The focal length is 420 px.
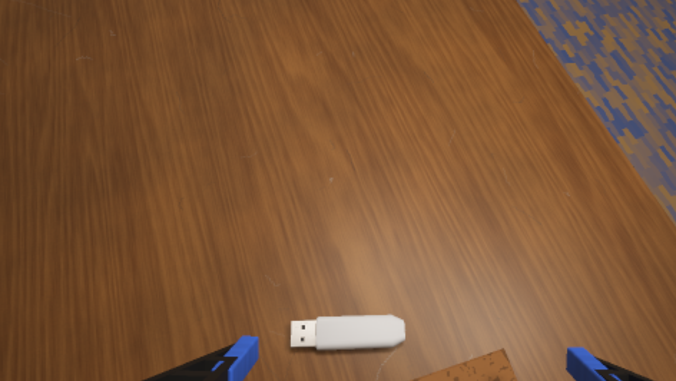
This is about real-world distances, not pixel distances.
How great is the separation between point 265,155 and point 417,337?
0.133 meters

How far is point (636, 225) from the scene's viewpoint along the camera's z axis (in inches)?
9.05

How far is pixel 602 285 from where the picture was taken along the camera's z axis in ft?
0.703

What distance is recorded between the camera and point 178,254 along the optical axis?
228 mm

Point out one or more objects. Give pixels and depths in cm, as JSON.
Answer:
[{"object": "USB stick", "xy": [348, 333], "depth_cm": 19.9}]

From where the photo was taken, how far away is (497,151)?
0.255m

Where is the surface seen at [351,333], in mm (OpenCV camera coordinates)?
(7, 67, 199)

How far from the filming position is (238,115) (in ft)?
0.880

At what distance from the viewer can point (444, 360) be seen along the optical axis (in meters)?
0.200

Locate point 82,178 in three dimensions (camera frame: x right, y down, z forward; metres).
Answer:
(-0.139, -0.007, 0.249)

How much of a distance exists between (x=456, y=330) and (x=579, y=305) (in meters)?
0.068

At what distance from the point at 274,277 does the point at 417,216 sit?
0.084 meters

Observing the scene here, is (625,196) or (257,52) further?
(257,52)

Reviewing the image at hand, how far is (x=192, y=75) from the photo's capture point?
0.929 ft

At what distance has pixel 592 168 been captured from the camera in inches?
9.77

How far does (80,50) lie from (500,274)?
0.294 meters
